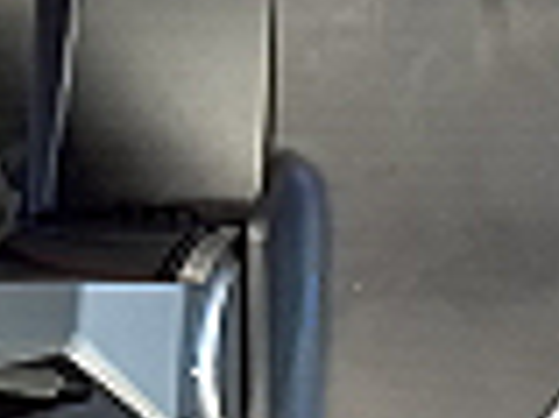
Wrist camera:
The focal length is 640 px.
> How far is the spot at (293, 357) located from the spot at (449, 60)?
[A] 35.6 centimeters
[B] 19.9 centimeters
[B] 19.9 centimeters
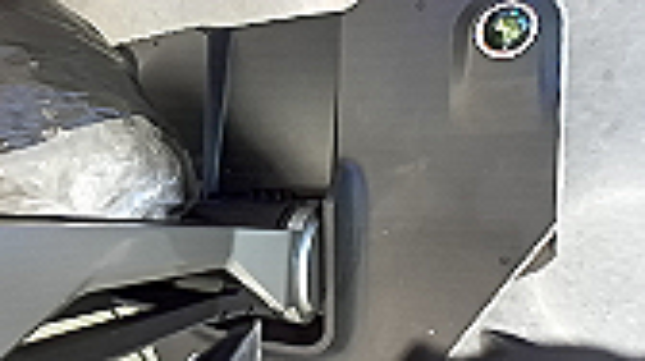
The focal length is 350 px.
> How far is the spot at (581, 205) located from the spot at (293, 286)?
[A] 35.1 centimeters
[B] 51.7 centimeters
[B] 51.7 centimeters
